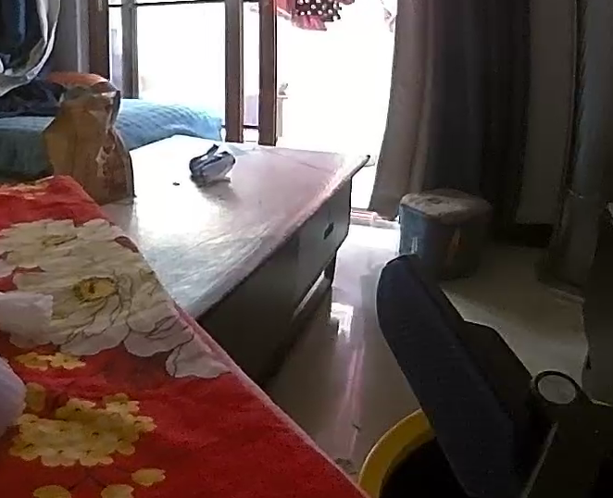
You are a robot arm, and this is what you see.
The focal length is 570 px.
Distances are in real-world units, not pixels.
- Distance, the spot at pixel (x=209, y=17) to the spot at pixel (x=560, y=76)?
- 6 feet
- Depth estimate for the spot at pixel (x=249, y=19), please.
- 8 feet
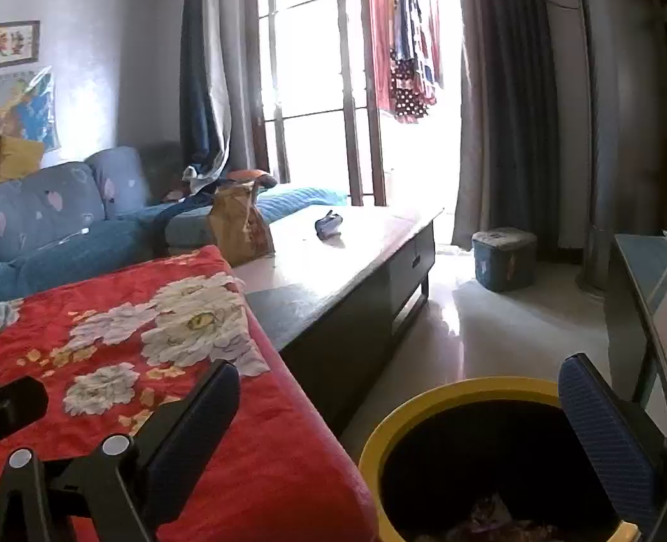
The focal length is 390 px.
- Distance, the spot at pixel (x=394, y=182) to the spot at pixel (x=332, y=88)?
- 3 feet
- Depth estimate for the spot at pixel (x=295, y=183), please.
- 10 feet
